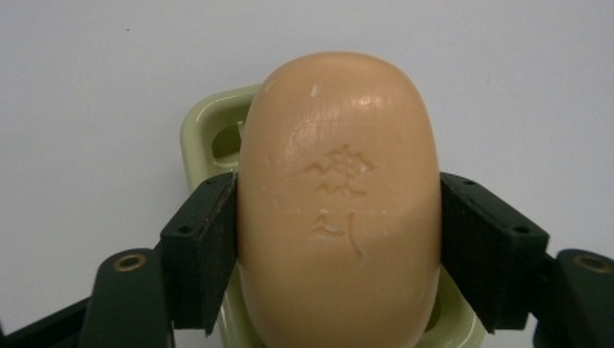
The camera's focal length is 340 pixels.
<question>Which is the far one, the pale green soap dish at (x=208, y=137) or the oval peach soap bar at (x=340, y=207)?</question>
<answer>pale green soap dish</answer>
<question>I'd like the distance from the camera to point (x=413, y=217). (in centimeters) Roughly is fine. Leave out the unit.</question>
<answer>8</answer>
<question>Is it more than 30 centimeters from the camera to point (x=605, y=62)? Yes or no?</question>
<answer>no</answer>
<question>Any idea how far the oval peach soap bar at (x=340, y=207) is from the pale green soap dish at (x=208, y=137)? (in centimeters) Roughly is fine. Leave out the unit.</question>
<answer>8</answer>
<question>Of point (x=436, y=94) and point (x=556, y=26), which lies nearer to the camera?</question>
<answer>point (x=436, y=94)</answer>
